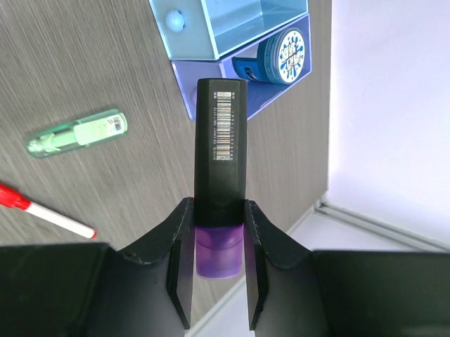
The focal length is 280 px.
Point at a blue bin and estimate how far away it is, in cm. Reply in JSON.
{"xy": [199, 29], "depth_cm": 24.1}
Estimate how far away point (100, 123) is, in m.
0.250
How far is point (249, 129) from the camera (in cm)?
42.6
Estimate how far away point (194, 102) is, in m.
0.321
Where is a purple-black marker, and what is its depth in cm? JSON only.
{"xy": [221, 126], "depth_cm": 13.0}
